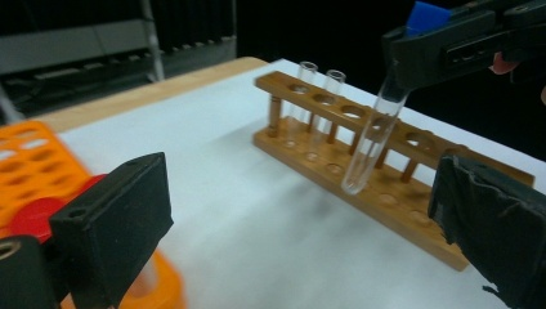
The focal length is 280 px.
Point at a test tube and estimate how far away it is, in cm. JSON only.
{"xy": [393, 94], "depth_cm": 14.1}
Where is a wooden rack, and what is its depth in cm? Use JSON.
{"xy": [393, 198], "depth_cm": 26.6}
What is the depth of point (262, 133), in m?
0.336
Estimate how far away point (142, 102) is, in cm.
43.8
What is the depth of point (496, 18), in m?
0.125
